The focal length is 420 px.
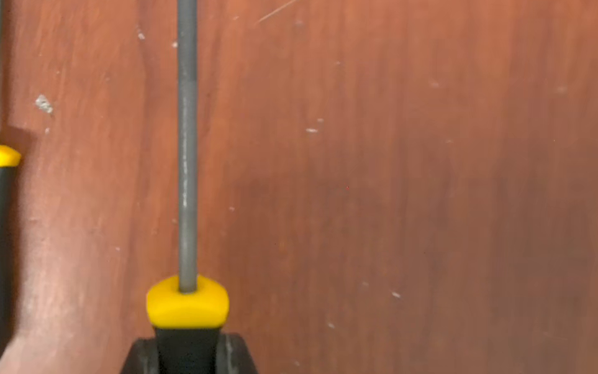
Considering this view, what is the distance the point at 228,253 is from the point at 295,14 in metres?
0.078

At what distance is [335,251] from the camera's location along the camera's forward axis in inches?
5.95

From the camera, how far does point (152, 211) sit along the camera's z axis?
129mm

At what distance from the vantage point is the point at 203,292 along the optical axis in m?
0.089

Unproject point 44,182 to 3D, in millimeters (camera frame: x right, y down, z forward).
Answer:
(-80, -1, 118)

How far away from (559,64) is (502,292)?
0.255 ft

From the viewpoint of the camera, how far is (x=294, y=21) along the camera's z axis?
5.47 inches

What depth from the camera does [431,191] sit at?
16.0 cm

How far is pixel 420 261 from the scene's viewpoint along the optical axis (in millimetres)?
161

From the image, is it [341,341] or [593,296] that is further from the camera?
[593,296]

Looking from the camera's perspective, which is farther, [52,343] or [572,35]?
[572,35]

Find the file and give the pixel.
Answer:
(185, 18)

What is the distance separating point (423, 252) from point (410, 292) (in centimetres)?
1.3

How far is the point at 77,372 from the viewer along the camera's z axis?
0.417 feet

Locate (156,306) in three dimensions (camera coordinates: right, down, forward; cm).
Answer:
(-2.9, 2.3, 8.4)

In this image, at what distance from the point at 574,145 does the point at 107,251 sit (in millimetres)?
167

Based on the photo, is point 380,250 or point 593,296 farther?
point 593,296

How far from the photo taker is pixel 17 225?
11.6 centimetres
